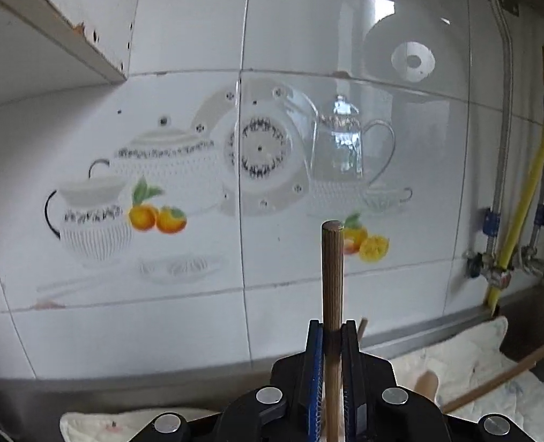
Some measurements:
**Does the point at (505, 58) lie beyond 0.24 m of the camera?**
Yes.

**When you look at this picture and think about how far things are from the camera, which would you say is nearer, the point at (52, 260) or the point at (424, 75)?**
The point at (52, 260) is closest.

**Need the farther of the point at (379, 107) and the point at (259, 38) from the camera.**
The point at (379, 107) is farther.

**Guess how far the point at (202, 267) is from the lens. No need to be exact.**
Roughly 0.38 m.

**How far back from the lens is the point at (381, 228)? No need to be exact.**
0.42 m or so.

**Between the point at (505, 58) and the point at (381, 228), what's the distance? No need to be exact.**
It comes to 0.32 m.

